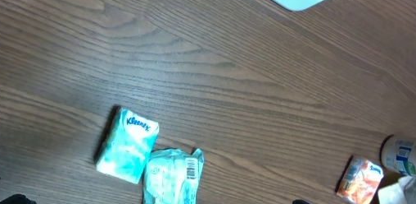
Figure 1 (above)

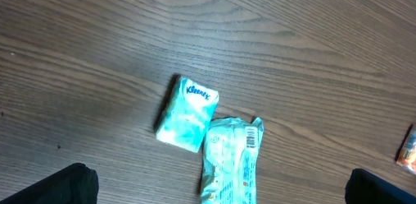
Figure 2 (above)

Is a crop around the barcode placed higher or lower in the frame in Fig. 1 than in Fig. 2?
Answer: lower
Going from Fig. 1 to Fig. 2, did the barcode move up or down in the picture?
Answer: up
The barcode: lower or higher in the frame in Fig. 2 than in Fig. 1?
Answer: higher
